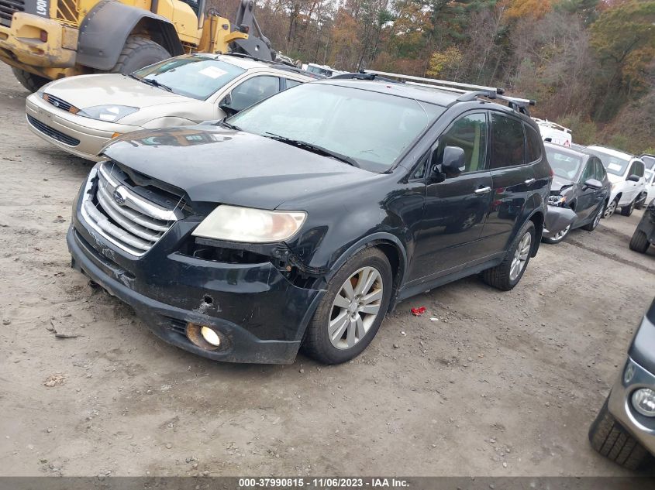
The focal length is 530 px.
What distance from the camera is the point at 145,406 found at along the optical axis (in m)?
2.73

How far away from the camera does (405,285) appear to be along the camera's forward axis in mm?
3787

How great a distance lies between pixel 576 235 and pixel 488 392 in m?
7.62

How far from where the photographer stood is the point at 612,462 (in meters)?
3.19

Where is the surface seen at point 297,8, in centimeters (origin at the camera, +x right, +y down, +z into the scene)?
(-267, -2097, 4656)

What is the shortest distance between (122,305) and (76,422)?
1.14 meters

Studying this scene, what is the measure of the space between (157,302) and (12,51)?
23.6ft

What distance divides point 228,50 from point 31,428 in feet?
37.2

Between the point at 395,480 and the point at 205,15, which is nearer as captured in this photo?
the point at 395,480

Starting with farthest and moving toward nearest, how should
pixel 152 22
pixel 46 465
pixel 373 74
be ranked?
1. pixel 152 22
2. pixel 373 74
3. pixel 46 465

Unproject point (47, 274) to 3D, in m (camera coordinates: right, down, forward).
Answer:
(-2.00, 0.21, 3.76)

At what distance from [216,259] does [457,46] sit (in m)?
47.6

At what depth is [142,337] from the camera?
330cm

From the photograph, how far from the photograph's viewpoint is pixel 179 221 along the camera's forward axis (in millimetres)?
2793

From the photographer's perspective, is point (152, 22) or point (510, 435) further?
point (152, 22)

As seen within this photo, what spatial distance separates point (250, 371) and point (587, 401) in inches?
95.8

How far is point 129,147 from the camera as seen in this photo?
3.28 m

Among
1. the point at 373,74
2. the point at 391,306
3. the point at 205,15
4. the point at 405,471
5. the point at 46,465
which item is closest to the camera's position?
the point at 46,465

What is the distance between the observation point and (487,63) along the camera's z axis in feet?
153

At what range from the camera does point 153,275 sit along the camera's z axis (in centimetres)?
281

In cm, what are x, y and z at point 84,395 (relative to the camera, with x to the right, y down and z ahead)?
(-125, 78, 272)

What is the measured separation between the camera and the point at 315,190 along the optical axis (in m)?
3.02

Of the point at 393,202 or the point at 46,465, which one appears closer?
the point at 46,465
